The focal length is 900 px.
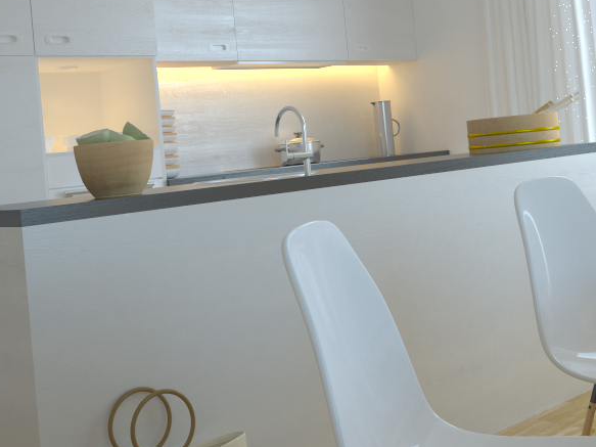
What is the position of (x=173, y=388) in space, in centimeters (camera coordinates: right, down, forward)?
(-31, 41, 238)

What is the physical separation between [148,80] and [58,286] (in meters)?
2.40

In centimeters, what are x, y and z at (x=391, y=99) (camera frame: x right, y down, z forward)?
(62, -83, 599)

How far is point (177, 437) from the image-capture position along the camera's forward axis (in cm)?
239

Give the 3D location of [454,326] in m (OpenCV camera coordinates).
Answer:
(0.52, 0.34, 3.03)

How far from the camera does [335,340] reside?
152cm

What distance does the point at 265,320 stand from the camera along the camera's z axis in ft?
8.38

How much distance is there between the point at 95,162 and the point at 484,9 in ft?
11.2

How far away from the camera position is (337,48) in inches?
210

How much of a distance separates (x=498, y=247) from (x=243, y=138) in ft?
8.28

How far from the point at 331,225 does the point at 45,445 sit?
0.97 m

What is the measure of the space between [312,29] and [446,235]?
2.54 metres

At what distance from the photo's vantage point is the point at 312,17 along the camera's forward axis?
5216mm

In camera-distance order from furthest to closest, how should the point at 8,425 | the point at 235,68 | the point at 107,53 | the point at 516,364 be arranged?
the point at 235,68, the point at 107,53, the point at 516,364, the point at 8,425

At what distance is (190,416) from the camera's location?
2.27m

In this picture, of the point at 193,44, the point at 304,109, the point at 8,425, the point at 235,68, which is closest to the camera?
the point at 8,425

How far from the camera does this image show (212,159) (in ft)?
17.3

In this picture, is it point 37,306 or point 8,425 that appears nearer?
point 37,306

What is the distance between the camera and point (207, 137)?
5.24m

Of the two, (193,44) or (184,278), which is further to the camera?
(193,44)

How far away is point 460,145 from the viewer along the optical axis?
5.56 metres

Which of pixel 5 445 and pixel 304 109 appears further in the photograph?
pixel 304 109

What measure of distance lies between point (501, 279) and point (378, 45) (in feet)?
8.88
